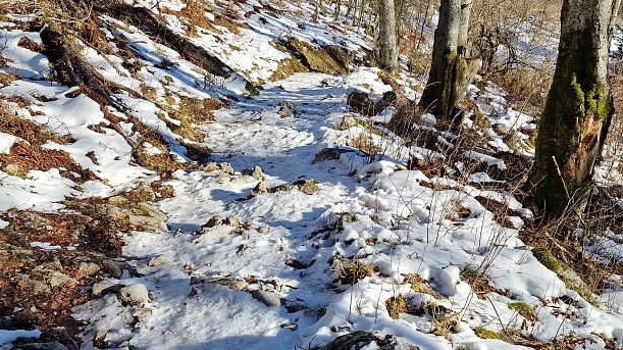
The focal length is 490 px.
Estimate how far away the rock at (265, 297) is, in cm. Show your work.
Edges: (250, 292), (281, 300)
Physical span ≈ 23.8 cm
Apparent span = √((281 − 250)² + (300 − 292)²) = 32 px
Depth = focal length × physical span / apparent span = 490 × 23.8 / 32 = 364.4 cm
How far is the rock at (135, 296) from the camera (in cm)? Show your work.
Edges: (118, 294), (148, 294)
Physical span ≈ 22.9 cm
Apparent span = 148 − 118 = 30 px
Depth = focal length × physical span / apparent span = 490 × 22.9 / 30 = 374.0 cm
